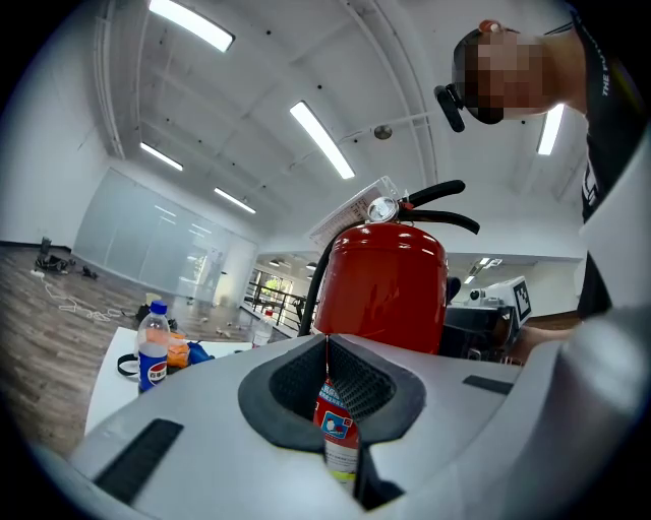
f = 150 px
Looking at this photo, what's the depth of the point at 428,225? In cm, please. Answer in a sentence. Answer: That's 243 cm.
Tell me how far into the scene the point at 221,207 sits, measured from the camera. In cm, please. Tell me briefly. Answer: 423 cm from the camera.
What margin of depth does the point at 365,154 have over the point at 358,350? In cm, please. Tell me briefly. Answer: 240 cm farther.
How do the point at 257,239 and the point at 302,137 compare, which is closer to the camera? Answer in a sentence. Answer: The point at 302,137 is nearer the lens.
